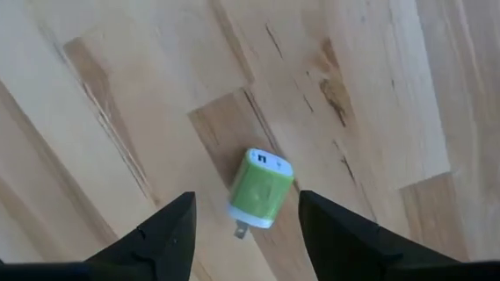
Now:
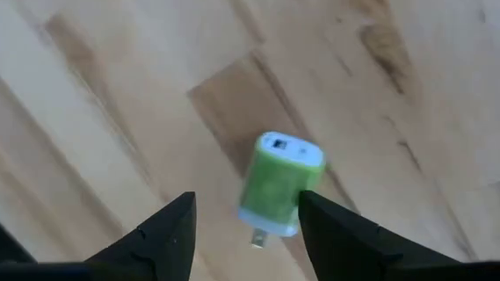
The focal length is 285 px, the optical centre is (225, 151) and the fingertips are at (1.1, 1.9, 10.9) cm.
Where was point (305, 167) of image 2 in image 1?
[282, 176]
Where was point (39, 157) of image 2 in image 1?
[32, 160]
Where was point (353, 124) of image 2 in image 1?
[312, 146]
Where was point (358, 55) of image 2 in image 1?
[318, 99]
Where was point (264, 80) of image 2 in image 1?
[250, 109]
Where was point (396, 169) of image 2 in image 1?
[338, 179]
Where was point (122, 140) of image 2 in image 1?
[122, 148]
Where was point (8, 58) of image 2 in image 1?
[17, 68]
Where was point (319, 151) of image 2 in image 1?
[289, 164]
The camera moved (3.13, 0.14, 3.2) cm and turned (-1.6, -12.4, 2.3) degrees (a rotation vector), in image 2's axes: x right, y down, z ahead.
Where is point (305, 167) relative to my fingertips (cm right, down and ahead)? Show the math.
In image 1: (282, 176)
Lens distortion: small
Corrected for the turn = (282, 176) rotated by (1.6, 12.4, -2.3) degrees = (351, 166)
Disparity in x = 351 − 305 = 46 px
Pixels from centre = 351 − 225 = 126 px
Depth = (focal length × move right − pixels from centre × move ahead) / disparity = (285 × 3.13 − 126 × 3.2) / 46 = (892.05 − 403.2) / 46 = 488.85 / 46 = 10.6 cm
Right of the camera = (x − centre x) × depth / focal length = (305 − 225) × 10.6 / 285 = 3.0 cm
Down from the camera = (y − centre y) × depth / focal length = (167 − 151) × 10.6 / 285 = 0.6 cm
From the fingertips = (right, down, depth) − fingertips = (3.0, 0.6, 10.6) − (1.1, 1.9, 10.9) = (1.9, -1.3, -0.3) cm
If I closed now, would that point be between the fingertips? maybe
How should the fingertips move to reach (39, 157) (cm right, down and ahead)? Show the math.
In image 1: (32, 160)
Lens distortion: small
Corrected for the turn = (32, 160) rotated by (1.6, 12.4, -2.3) degrees = (112, 157)
Disparity in x = 112 − 39 = 73 px
Pixels from centre = 112 − 225 = -113 px
Depth = (focal length × move right − pixels from centre × move ahead) / disparity = (285 × 3.13 − (-113) × 3.2) / 73 = (892.05 − (-361.6)) / 73 = 1253.65 / 73 = 17.2 cm
Right of the camera = (x − centre x) × depth / focal length = (39 − 225) × 17.2 / 285 = -11.2 cm
Down from the camera = (y − centre y) × depth / focal length = (157 − 151) × 17.2 / 285 = 0.4 cm
From the fingertips = (right, down, depth) − fingertips = (-11.2, 0.4, 17.2) − (1.1, 1.9, 10.9) = (-12.3, -1.5, 6.3) cm
If I closed now, would that point be between the fingertips? no
